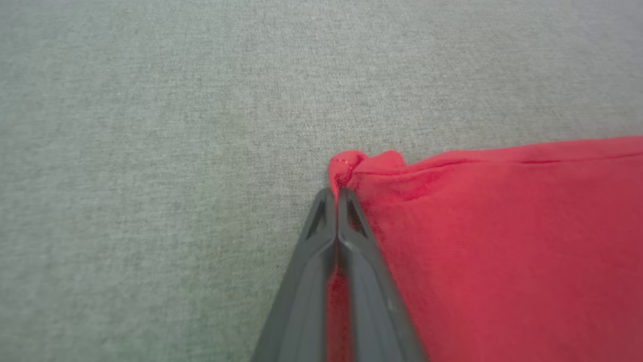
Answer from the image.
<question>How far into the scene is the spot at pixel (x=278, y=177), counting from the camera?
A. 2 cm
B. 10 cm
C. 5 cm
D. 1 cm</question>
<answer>B</answer>
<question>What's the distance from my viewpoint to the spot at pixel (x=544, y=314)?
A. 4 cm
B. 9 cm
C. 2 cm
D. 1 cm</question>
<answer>B</answer>
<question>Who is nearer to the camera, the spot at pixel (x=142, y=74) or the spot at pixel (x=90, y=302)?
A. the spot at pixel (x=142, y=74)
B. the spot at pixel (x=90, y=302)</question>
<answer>B</answer>
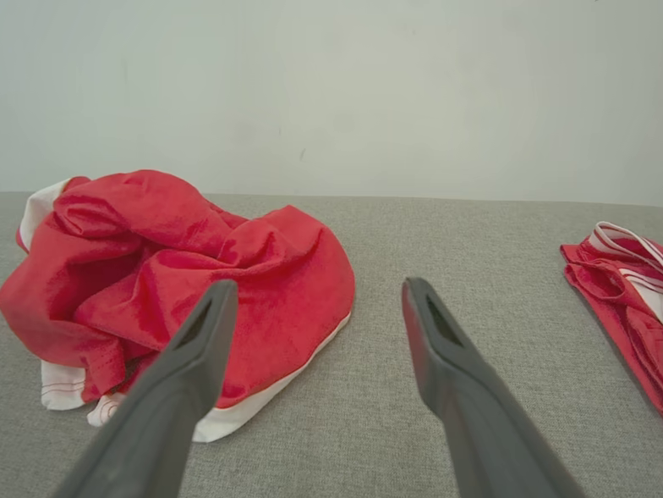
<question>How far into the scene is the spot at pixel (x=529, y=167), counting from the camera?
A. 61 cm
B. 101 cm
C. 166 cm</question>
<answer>A</answer>
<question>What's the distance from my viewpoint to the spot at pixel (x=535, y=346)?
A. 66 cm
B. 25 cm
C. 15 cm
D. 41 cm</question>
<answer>B</answer>
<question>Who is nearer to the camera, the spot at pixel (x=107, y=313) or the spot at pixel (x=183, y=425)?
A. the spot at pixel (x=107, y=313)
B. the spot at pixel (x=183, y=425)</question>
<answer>B</answer>
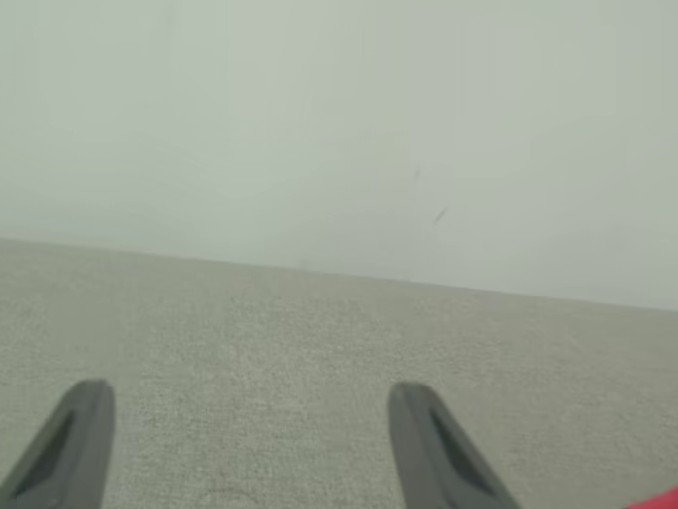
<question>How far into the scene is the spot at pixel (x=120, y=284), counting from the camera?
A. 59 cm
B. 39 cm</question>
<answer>B</answer>
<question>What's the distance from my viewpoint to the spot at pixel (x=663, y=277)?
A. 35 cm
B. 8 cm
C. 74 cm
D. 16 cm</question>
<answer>C</answer>
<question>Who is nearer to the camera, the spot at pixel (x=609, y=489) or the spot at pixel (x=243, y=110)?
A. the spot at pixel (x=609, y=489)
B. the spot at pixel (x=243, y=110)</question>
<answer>A</answer>
